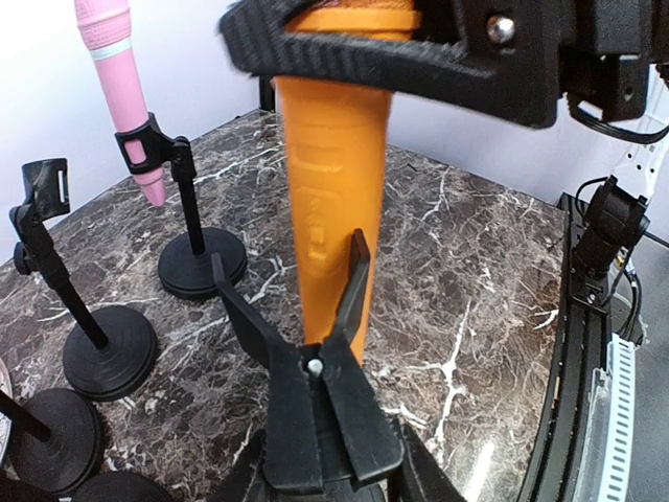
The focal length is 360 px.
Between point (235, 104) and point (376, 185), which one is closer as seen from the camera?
point (376, 185)

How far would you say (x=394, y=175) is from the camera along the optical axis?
594 mm

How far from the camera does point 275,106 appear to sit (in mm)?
864

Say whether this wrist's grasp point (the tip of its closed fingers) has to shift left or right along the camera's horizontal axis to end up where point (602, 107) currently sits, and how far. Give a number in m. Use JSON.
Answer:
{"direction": "right", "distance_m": 0.067}

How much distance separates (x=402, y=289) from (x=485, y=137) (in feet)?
1.38

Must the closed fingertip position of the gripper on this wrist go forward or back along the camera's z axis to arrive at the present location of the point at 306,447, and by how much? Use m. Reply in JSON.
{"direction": "back", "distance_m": 0.022}

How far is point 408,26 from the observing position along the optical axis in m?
0.07

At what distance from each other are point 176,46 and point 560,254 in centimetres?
75.9

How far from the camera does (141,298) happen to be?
378mm

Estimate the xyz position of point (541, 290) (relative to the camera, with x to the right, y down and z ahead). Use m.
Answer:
(0.284, 0.049, 0.411)

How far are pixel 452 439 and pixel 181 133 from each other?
70.9 centimetres

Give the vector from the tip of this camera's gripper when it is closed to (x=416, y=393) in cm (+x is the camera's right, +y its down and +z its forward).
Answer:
(8.3, 7.8, 22.0)

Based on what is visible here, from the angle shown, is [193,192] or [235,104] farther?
[235,104]

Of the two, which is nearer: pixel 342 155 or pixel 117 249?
pixel 342 155

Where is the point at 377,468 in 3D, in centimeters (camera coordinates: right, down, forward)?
(1.1, 4.6, 6.6)

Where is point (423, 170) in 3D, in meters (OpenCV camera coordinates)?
(0.175, -0.145, 0.614)

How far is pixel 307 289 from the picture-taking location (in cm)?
14.7

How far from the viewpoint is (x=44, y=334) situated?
0.33 metres

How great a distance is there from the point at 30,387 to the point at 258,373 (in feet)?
0.85

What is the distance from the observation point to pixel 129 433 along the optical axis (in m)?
0.26

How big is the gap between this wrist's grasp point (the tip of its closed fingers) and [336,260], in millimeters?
62

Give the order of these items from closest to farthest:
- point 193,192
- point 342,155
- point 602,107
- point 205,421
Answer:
point 602,107 → point 342,155 → point 205,421 → point 193,192

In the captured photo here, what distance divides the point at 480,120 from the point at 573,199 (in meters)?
0.24

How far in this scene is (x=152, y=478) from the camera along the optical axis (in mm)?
236

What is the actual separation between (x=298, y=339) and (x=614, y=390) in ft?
1.21

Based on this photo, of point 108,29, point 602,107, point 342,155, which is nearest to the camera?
point 602,107

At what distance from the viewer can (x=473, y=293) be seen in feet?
1.33
